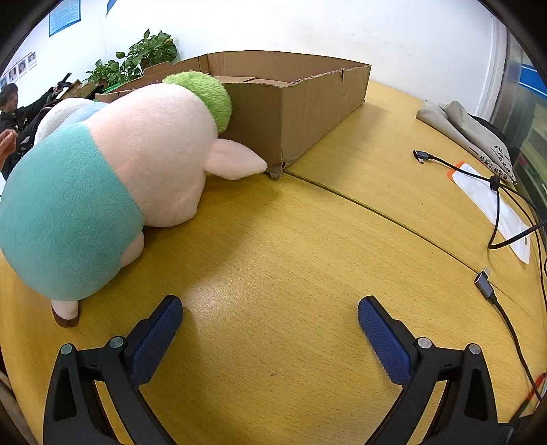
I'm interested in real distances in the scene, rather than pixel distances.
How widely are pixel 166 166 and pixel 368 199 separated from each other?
15.5 cm

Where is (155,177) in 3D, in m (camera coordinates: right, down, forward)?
(-0.062, -0.031, 0.098)

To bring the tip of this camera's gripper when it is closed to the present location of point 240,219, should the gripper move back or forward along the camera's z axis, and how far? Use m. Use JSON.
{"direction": "forward", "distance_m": 0.024}

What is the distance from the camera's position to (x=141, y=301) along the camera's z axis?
11.4 cm

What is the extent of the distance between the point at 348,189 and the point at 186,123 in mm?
138

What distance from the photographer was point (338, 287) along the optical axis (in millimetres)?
121

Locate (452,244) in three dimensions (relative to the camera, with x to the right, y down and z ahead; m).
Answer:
(0.161, 0.007, 0.138)

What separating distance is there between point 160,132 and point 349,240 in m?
0.136

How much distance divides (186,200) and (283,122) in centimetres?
8.8

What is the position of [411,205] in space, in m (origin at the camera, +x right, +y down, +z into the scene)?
(0.129, -0.028, 0.164)

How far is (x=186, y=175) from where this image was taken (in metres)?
0.116

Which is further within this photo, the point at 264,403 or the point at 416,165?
the point at 416,165

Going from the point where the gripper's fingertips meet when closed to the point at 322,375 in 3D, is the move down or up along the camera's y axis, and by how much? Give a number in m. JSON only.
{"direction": "down", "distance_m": 0.036}

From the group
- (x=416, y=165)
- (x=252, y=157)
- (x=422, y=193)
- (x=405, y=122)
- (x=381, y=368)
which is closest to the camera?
(x=381, y=368)

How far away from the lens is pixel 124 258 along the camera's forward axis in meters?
0.105

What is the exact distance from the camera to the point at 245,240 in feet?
0.467

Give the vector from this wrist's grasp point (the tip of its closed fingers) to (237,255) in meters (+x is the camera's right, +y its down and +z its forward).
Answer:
(-0.023, -0.024, 0.006)

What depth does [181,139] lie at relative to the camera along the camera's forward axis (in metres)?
0.100

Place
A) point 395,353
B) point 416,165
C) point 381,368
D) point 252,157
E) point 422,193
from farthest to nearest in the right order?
point 416,165
point 422,193
point 252,157
point 381,368
point 395,353

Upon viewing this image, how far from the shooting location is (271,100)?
0.126 m

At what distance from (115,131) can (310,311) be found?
0.143m

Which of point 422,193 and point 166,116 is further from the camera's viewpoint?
point 422,193

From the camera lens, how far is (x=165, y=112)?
9.0 centimetres

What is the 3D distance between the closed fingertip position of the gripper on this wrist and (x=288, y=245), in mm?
34

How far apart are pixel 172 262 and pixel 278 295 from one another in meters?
0.075

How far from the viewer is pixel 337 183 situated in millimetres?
178

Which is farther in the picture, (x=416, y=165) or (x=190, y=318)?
(x=416, y=165)
